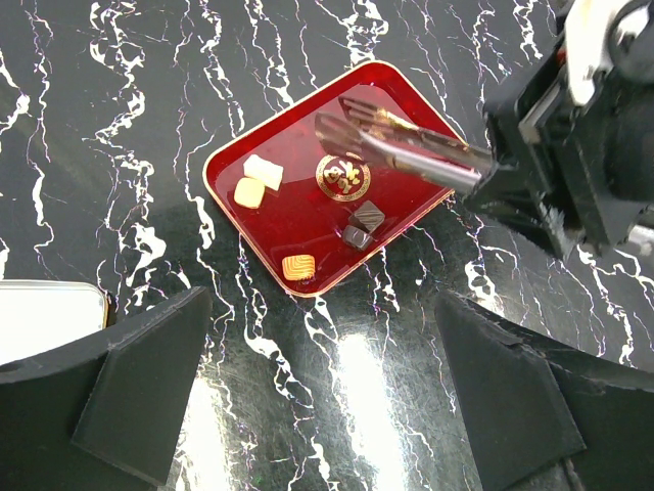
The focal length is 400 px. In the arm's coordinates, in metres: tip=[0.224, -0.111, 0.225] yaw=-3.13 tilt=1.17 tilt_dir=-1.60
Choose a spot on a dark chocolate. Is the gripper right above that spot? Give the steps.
Dark chocolate: pixel (369, 217)
Where the gripper would land: (296, 341)
Error right in the picture ~ 0.062 m
Error up in the picture ~ 0.114 m
Picture right, in the arm's axes = (cos(yaw), sin(yaw)) = (cos(-3.13), sin(-3.13)) = (-1.000, -0.012)
Picture up, in the arm's axes = (-sin(yaw), cos(yaw)) = (0.012, -1.000)
Move = error right * picture right + error up * picture up = 0.062 * (-1.000, -0.012) + 0.114 * (0.012, -1.000) = (-0.061, -0.115) m
New position = tip + move = (0.224, -0.111) + (-0.061, -0.115) = (0.163, -0.226) m
Distance to move = sqrt((-0.061)**2 + (-0.115)**2) = 0.130 m
Lined up (within 0.02 m)? 0.130 >= 0.02, so no
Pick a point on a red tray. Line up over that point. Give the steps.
Red tray: pixel (300, 219)
Where the gripper would land: (296, 341)
Error right in the picture ~ -0.001 m
Error up in the picture ~ 0.115 m
Picture right, in the arm's axes = (cos(yaw), sin(yaw)) = (cos(-3.13), sin(-3.13)) = (-1.000, -0.012)
Picture up, in the arm's axes = (-sin(yaw), cos(yaw)) = (0.012, -1.000)
Move = error right * picture right + error up * picture up = -0.001 * (-1.000, -0.012) + 0.115 * (0.012, -1.000) = (0.002, -0.115) m
New position = tip + move = (0.224, -0.111) + (0.002, -0.115) = (0.226, -0.226) m
Distance to move = sqrt(0.002**2 + (-0.115)**2) = 0.115 m
Lined up before moving (within 0.02 m)? 0.115 >= 0.02, so no
